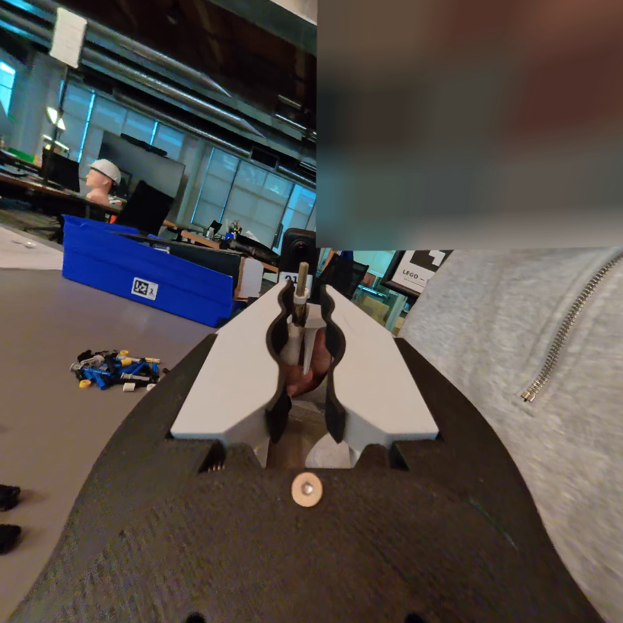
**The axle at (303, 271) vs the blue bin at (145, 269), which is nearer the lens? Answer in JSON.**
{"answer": "axle"}

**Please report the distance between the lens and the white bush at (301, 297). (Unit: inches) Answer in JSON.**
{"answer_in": 5.9}

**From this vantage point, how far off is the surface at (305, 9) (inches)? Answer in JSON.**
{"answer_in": 78.9}

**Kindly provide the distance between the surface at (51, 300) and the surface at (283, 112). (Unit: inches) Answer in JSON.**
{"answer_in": 192.5}

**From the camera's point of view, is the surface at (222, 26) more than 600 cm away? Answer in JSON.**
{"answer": false}

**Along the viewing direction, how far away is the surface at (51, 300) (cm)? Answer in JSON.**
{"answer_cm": 35.3}

